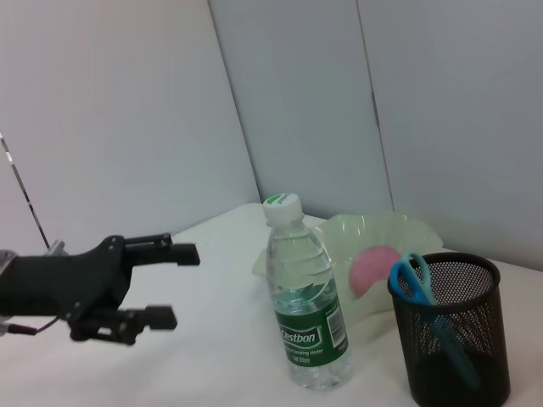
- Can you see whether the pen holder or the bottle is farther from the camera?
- Depth comparison of the pen holder and the bottle: the farther is the bottle.
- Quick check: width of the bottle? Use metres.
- To fit around the bottle, the fingers should spread 0.056 metres.
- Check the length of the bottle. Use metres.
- Along its longest axis, the bottle measures 0.181 metres.
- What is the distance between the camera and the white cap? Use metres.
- Seen from the camera, the white cap lies at a depth of 0.418 metres.
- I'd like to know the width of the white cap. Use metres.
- For the white cap, the width is 0.030 metres.
